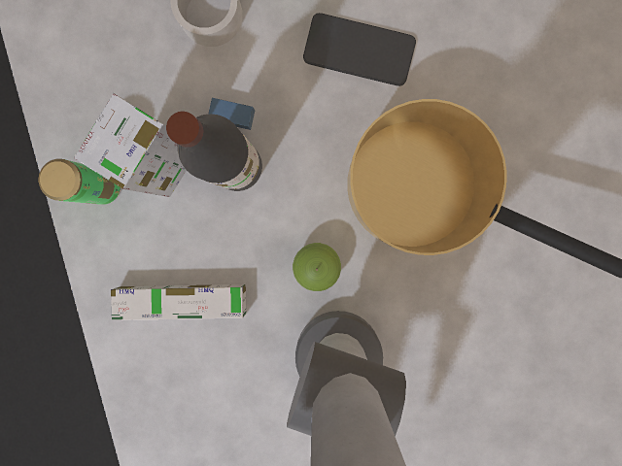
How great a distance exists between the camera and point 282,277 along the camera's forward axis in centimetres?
74.9

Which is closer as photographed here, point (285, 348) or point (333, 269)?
point (333, 269)

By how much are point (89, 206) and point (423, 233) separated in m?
0.509

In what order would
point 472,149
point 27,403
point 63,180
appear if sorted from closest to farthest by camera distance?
1. point 63,180
2. point 472,149
3. point 27,403

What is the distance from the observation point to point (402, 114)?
0.680m

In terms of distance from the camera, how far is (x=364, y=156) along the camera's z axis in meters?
0.739

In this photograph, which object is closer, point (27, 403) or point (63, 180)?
point (63, 180)

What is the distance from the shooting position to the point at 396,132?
2.420 ft

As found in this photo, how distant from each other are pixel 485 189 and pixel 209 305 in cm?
42.8

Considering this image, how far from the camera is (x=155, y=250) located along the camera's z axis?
0.751m

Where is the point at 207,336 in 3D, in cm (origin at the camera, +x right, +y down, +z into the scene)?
(-15.8, 15.8, 75.2)

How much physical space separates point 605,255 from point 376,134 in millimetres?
345

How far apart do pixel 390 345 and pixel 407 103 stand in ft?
1.174

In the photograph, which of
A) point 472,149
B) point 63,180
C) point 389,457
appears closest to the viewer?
point 389,457

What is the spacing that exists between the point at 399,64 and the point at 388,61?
1.8cm

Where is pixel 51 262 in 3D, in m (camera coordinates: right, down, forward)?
(-0.766, 0.088, 1.454)

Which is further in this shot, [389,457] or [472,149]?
[472,149]

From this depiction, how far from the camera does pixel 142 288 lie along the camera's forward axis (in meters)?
0.719

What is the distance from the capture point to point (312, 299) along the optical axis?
749 mm

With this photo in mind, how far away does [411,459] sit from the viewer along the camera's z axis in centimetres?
75.1

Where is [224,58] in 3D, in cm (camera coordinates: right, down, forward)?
(-13.2, -26.4, 74.3)

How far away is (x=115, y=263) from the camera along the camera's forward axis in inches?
29.61
